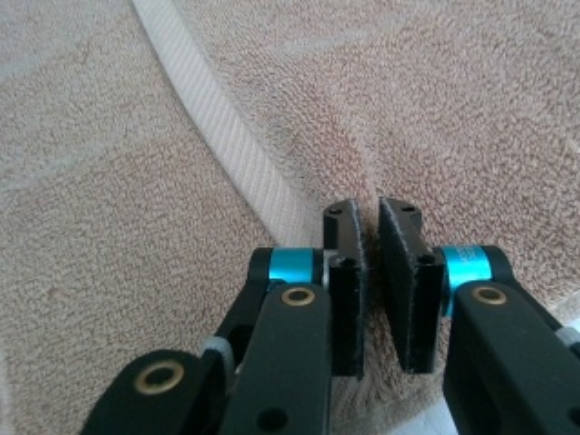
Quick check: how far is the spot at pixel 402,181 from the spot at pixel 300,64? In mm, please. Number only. 74
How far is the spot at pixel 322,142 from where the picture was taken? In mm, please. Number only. 135
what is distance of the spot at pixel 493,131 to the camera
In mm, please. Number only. 125
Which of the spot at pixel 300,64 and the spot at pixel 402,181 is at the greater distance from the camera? spot at pixel 300,64
